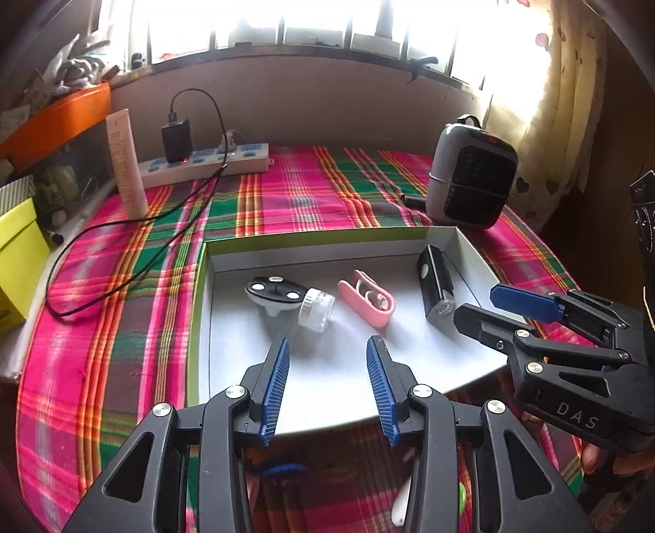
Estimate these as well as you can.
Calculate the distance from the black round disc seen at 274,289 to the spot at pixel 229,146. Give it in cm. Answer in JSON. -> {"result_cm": 30.2}
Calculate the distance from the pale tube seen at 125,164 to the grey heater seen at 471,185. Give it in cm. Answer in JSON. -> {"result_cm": 41.1}
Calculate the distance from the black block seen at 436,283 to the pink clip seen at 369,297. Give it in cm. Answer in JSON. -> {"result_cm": 5.6}
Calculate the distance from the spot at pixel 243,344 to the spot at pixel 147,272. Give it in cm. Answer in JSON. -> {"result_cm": 13.1}
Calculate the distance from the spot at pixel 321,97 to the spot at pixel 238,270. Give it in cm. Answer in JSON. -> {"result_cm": 42.8}
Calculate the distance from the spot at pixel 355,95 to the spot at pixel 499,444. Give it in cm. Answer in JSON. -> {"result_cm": 58.4}
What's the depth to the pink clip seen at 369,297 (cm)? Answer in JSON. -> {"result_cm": 19.3}
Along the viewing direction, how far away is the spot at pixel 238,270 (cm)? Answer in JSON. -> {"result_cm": 21.0}
